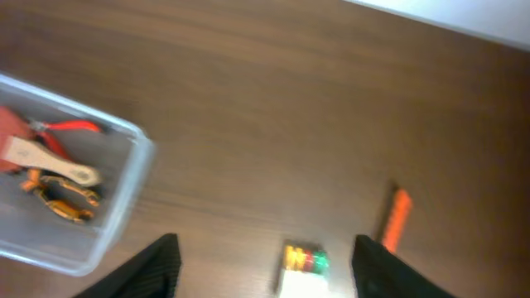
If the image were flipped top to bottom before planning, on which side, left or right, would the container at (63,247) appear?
left
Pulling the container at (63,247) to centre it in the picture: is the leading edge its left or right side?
right
